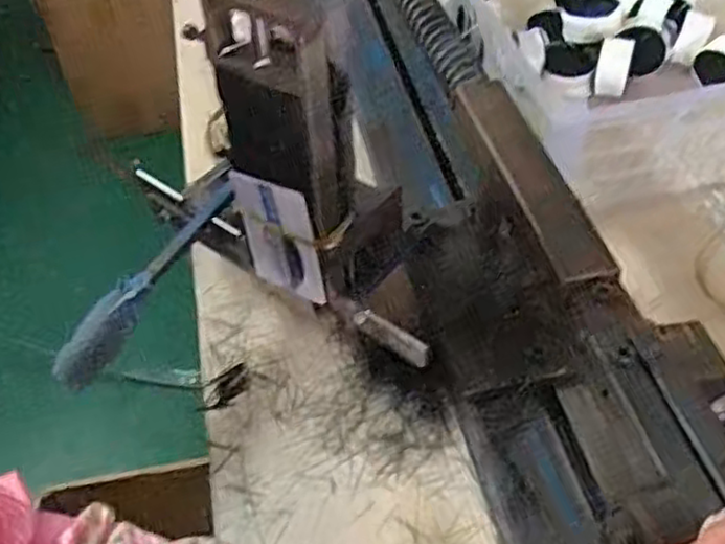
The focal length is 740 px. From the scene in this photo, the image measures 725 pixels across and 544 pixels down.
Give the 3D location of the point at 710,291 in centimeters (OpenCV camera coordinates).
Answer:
(24.0, 1.2, 53.3)

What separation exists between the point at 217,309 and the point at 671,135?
35.7 centimetres

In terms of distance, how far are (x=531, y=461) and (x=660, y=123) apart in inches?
10.23

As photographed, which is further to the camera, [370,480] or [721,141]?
[721,141]

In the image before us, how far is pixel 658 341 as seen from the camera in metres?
0.33

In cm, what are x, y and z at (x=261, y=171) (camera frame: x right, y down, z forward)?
(-5.6, -5.6, 40.3)

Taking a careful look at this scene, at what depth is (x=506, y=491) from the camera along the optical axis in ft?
1.49

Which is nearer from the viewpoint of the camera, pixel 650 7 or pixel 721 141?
pixel 721 141

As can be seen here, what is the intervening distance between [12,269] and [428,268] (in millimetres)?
1051

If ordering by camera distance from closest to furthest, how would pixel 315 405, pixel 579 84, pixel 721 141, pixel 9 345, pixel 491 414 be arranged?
pixel 491 414 < pixel 315 405 < pixel 721 141 < pixel 579 84 < pixel 9 345

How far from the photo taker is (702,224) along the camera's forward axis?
59.9cm

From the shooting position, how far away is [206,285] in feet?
1.87

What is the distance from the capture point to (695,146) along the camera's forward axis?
565 mm

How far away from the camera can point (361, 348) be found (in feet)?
1.74

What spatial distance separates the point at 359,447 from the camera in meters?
0.49

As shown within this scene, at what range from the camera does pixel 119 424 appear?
142.7 centimetres

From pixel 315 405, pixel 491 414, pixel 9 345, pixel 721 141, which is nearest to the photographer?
pixel 491 414

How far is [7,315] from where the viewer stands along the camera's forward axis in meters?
1.34

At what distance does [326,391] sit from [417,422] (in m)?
0.06

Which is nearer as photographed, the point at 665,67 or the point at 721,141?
the point at 721,141

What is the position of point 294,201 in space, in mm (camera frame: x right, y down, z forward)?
(-37, -39, 402)

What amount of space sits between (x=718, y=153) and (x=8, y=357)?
4.071 ft

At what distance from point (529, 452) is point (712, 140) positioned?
284 mm
